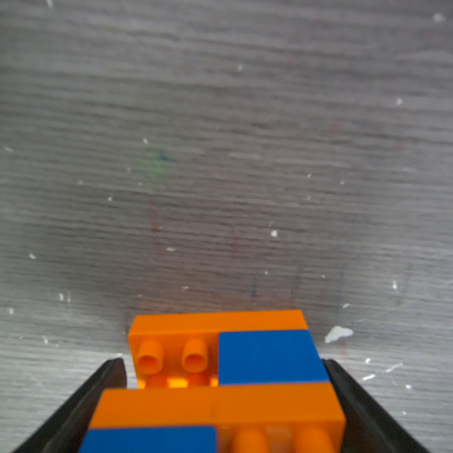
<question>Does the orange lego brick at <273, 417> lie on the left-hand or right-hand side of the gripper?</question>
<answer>right</answer>
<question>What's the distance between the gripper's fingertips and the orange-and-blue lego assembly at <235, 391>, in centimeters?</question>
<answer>2.6</answer>
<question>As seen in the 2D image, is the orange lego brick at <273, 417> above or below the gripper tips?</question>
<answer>below</answer>
